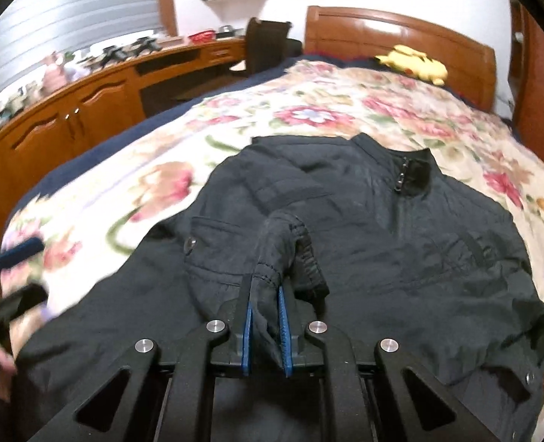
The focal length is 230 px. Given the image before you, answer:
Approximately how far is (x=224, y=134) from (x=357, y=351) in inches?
19.93

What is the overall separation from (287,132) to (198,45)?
4.081 feet

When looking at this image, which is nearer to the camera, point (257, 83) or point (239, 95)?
point (239, 95)

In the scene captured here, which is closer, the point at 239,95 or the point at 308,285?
the point at 308,285

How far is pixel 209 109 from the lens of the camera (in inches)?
25.91

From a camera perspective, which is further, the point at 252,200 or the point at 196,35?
the point at 196,35

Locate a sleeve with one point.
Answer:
(285,243)

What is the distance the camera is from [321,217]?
25.6 cm

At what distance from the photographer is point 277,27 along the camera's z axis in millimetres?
1018

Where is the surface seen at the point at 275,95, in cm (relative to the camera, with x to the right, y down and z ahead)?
(1.7, -44.7, 74.6)

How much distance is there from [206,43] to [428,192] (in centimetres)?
160.4

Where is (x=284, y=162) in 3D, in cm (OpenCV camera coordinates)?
(1.8, -8.3, 32.3)

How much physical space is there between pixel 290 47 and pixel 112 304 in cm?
180.9

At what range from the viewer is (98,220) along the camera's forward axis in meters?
0.299

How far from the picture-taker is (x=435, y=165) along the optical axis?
342 mm

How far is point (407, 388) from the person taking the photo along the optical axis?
4.7 cm

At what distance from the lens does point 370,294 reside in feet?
0.637

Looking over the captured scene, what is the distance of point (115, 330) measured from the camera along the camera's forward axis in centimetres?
16.4
